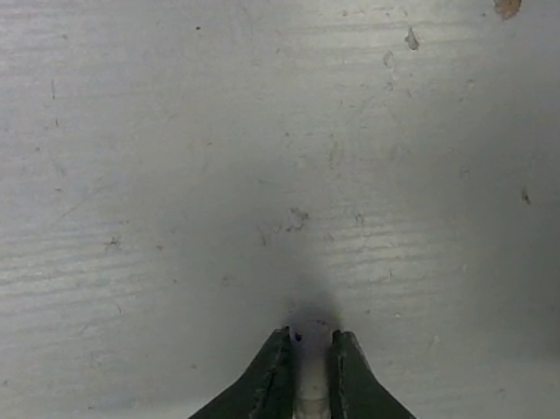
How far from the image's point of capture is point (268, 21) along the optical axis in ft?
0.42

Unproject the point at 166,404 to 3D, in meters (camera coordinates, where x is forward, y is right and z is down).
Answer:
(0.153, -0.030, 0.051)

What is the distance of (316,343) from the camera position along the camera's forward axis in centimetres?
15.1

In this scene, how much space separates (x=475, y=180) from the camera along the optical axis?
0.463 ft

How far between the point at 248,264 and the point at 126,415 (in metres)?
0.05

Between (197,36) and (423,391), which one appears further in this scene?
(423,391)

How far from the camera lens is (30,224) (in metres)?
0.14

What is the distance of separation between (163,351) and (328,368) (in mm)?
43

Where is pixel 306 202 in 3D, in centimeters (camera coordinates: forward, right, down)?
(14.0, 0.7, -0.1)

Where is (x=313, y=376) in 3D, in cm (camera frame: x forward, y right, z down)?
(15.4, 0.9, 4.5)

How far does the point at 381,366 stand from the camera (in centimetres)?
15.4

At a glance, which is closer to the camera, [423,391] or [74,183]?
[74,183]

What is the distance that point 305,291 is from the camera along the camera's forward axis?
5.76 inches

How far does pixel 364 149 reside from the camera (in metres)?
0.14

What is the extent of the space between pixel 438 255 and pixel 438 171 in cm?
2.2

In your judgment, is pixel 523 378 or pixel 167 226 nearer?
pixel 167 226

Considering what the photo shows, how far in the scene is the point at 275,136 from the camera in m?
0.14

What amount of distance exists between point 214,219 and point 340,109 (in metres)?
0.04

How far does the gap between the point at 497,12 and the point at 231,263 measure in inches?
3.39

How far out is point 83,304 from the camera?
0.470 feet

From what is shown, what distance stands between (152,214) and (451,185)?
2.85 inches
